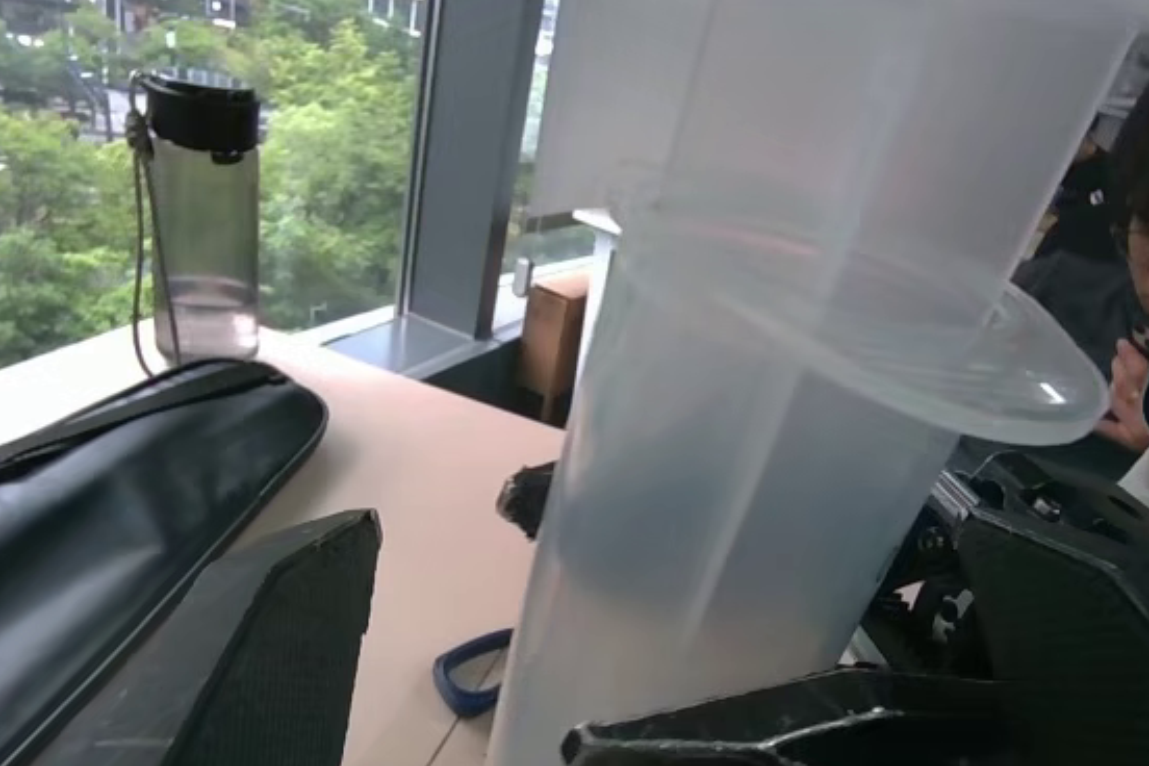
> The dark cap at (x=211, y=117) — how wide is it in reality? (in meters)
0.043 meters.
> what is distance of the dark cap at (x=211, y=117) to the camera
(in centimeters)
49.5 centimeters.
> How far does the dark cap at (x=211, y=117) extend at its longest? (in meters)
0.063 meters.
